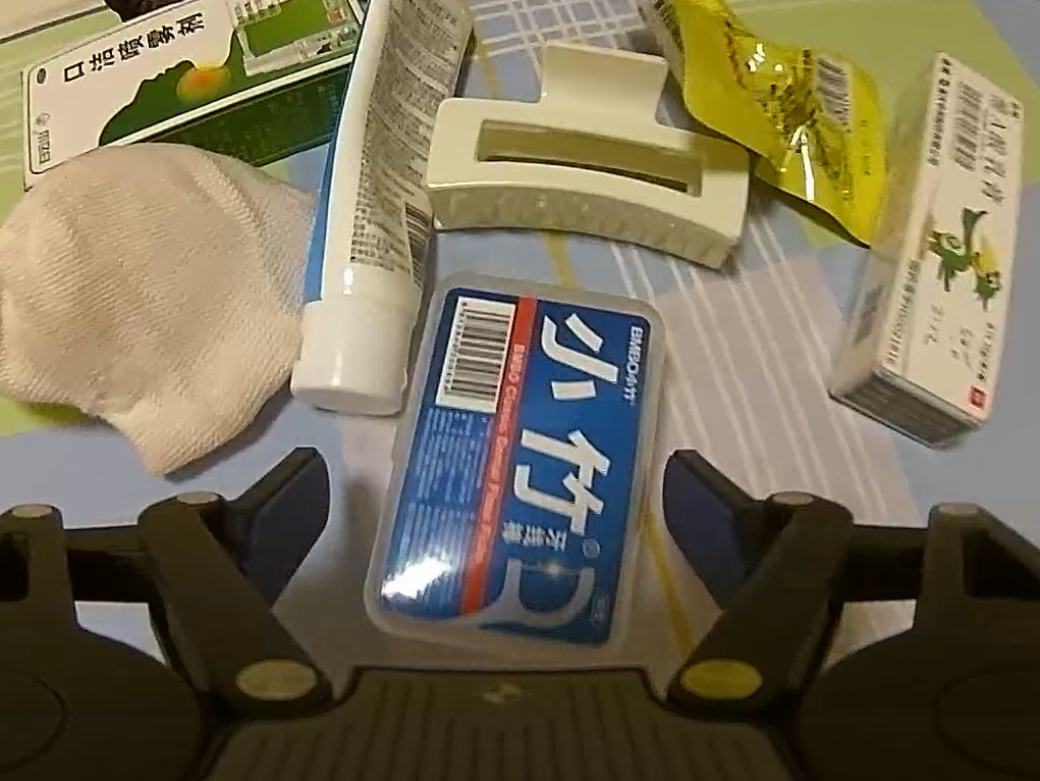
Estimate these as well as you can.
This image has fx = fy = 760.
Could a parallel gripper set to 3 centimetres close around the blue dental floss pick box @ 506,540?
No
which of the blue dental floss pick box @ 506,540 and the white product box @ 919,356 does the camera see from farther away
The white product box
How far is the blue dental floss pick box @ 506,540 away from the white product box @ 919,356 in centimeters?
Around 11.4 centimetres
